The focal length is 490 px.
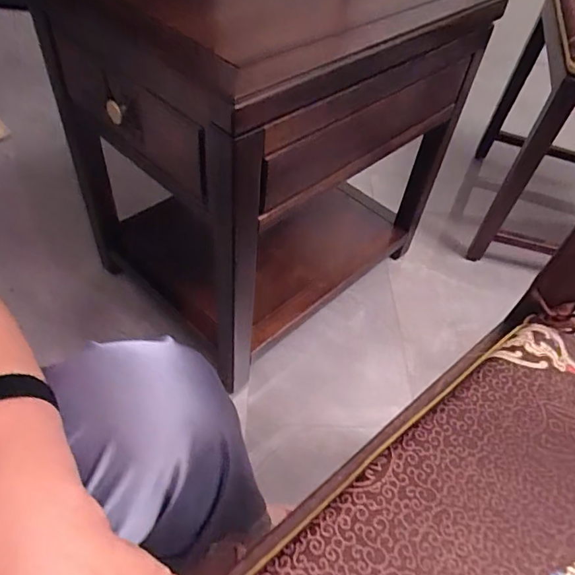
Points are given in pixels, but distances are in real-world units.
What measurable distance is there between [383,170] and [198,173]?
0.916 metres

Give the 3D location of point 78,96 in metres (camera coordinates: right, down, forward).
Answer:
(-0.283, -0.258, 0.665)

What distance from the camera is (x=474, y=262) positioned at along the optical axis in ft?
3.768

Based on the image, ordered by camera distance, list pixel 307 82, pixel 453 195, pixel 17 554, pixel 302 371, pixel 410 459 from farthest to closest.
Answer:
pixel 453 195 → pixel 302 371 → pixel 307 82 → pixel 410 459 → pixel 17 554

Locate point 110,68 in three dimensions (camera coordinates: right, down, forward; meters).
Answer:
(-0.207, -0.258, 0.576)

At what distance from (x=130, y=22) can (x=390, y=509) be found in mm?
525

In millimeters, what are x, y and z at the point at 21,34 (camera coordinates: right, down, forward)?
(-817, -778, 1514)

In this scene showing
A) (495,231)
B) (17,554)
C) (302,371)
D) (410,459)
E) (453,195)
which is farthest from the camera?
(453,195)

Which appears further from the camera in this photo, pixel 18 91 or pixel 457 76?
pixel 18 91

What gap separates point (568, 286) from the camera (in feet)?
1.321

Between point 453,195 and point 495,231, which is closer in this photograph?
point 495,231

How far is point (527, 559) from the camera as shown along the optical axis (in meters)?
0.288

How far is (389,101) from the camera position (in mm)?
658

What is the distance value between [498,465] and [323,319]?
68.7 cm

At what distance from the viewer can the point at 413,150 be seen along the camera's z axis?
128.4cm

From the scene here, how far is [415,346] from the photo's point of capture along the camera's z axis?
96.8cm

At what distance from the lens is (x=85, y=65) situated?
61.1cm

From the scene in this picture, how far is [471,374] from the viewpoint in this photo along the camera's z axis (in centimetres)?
38.0

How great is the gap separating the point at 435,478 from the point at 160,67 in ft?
1.480

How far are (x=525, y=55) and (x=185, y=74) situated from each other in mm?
1153

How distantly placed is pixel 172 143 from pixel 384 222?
64.2 cm

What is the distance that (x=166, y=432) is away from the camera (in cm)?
31.3

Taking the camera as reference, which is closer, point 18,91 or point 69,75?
point 69,75
